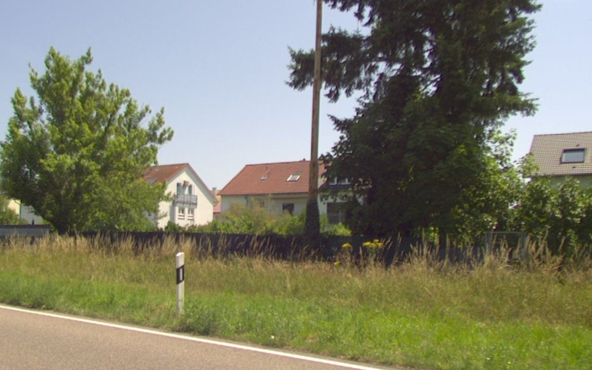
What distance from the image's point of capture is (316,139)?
2088 cm

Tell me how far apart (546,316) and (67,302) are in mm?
7959

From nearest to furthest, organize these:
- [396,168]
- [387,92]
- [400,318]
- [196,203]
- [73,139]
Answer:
[400,318] < [396,168] < [387,92] < [73,139] < [196,203]

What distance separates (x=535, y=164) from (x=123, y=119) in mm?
18941

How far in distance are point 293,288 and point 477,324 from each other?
4.04 metres

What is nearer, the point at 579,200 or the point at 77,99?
the point at 579,200

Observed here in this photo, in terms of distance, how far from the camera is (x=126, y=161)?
95.6 ft

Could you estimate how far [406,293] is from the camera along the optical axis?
35.7 ft

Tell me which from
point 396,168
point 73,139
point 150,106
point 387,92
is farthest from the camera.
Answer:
point 150,106

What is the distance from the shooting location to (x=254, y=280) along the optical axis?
41.3ft

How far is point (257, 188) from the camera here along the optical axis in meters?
59.0

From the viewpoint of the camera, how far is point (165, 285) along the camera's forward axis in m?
12.8

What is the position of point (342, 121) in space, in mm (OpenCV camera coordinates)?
(1718, -2426, 24021)

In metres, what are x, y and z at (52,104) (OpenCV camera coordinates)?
(-12.47, -4.05, 29.00)

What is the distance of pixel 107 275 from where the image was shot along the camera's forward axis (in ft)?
48.9

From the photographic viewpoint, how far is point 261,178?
60.7m

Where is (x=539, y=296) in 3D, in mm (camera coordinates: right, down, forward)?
(3670, 1683, 9764)

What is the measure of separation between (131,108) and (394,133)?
1571 centimetres

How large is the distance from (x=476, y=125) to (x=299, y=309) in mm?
11861

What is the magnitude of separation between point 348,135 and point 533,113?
20.4ft

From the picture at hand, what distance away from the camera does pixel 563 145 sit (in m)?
49.3

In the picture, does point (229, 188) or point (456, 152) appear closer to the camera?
point (456, 152)
